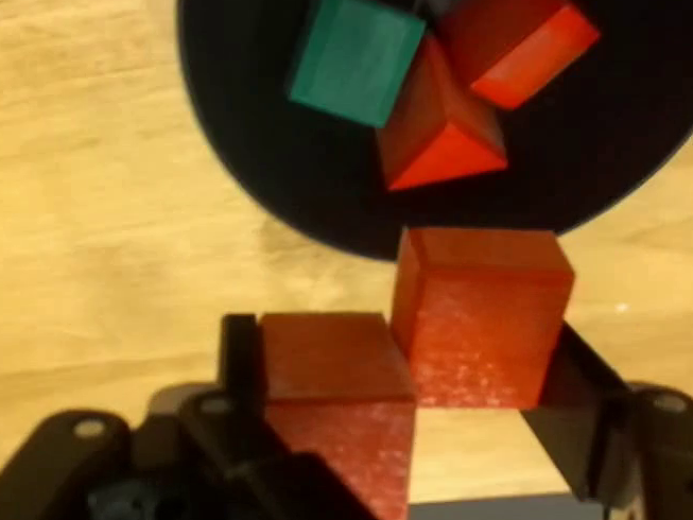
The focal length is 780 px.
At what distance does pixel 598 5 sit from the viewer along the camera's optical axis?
29.0 centimetres

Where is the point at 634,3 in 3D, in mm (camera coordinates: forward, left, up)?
(281, -96, 87)

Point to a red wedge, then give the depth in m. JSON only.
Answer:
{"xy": [442, 135], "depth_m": 0.275}

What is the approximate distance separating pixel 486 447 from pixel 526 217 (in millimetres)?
208

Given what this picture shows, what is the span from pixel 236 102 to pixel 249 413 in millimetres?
176

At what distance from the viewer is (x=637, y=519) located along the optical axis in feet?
0.316

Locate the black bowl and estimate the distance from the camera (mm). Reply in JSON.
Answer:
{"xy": [672, 99], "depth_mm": 274}

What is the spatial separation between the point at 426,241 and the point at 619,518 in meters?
0.062

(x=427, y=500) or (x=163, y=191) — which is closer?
(x=163, y=191)

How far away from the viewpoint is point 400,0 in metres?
0.299

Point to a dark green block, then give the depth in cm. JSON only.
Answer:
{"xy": [357, 58], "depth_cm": 27.7}

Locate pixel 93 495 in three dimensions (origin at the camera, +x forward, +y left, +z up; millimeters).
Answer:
(99, 33, -31)

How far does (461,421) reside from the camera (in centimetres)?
45.0

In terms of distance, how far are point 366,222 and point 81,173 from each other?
0.133 m

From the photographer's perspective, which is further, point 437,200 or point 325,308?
point 325,308

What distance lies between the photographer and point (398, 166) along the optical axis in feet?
0.974

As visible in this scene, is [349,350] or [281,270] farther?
[281,270]

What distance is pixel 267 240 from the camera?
36.5 cm

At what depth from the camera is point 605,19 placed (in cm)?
28.9

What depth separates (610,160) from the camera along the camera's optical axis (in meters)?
0.287
